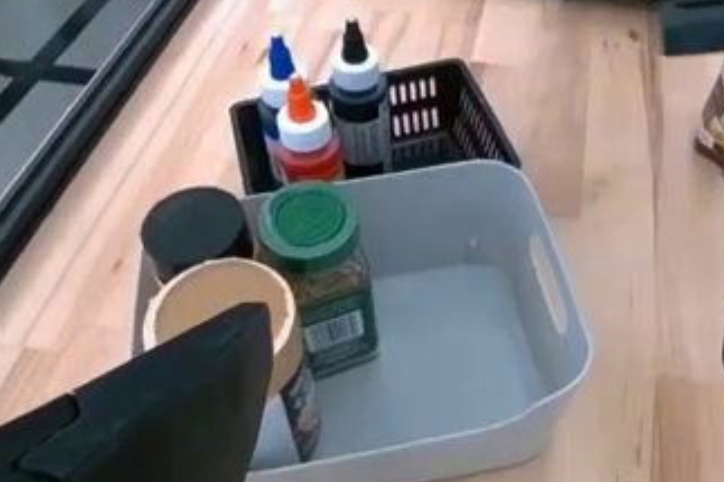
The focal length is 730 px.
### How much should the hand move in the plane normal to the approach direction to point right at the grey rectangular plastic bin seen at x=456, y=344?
Left by 0.2 centimeters, down by 14.8 centimeters.

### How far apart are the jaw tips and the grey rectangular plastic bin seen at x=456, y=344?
29.4 centimeters.

